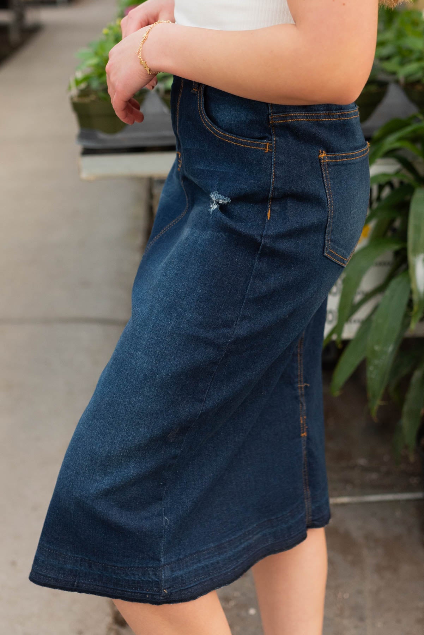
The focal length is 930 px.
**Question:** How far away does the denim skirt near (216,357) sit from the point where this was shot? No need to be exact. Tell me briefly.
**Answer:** About 113 centimetres.

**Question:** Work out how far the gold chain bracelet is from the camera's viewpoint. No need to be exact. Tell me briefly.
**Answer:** Roughly 112 centimetres from the viewpoint.

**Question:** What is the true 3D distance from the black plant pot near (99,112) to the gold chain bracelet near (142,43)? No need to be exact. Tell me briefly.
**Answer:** I get 105 centimetres.

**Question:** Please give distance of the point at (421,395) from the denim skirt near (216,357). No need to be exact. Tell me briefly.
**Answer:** Straight line: 87 centimetres.

